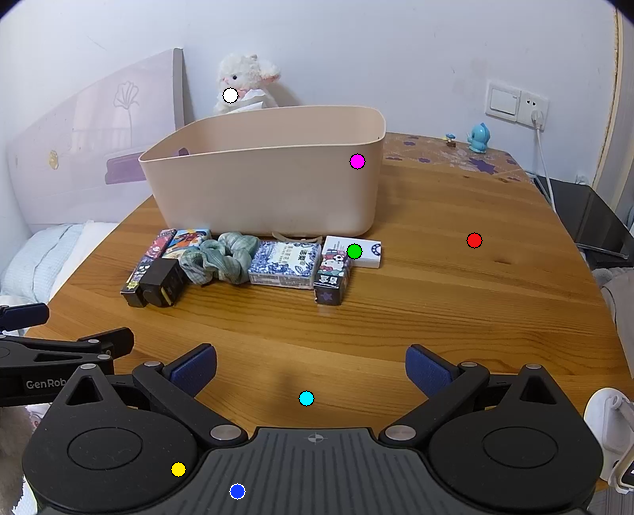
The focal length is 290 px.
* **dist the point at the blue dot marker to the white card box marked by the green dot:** 27.8cm
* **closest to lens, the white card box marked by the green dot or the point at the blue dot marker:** the point at the blue dot marker
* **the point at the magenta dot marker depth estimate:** 26.5cm
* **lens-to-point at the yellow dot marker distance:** 4.2cm
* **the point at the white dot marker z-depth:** 57.0cm
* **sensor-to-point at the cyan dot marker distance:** 21.0cm
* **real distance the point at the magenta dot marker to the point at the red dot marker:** 18.5cm
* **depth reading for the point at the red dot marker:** 33.5cm
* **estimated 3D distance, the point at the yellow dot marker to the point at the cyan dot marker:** 17.7cm
